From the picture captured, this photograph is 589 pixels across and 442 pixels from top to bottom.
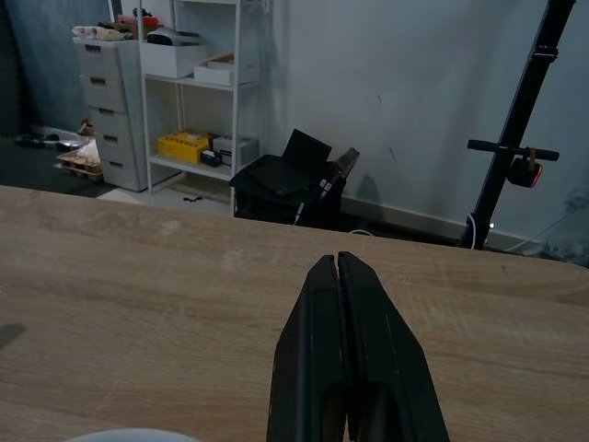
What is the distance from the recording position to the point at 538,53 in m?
1.051

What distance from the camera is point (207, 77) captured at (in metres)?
1.477

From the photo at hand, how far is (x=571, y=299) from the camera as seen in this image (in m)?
0.354

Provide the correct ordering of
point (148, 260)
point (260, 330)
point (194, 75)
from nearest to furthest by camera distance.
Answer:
point (260, 330) → point (148, 260) → point (194, 75)

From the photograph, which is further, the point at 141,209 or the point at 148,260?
the point at 141,209

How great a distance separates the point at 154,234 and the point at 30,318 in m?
0.134

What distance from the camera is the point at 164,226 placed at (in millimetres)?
412

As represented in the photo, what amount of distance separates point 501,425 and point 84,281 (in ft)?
1.098

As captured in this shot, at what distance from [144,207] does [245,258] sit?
153 millimetres

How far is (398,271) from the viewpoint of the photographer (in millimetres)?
371

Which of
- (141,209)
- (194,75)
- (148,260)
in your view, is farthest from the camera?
(194,75)

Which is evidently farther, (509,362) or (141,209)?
(141,209)

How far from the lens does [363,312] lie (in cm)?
7.7

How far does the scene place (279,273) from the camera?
35.4cm

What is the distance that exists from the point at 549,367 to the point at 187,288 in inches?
11.37

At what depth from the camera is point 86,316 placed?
0.295 metres

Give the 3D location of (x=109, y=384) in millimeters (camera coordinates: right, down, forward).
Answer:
(-120, 108, 245)

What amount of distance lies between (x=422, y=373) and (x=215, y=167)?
1.652 m

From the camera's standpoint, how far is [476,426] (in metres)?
0.235

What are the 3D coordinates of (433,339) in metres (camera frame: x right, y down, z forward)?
(0.107, 0.095, 0.296)

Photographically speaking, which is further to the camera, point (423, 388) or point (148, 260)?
point (148, 260)

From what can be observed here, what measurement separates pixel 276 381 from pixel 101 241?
36.7 cm

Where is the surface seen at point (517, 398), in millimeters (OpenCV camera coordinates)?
(148, 121, 254)
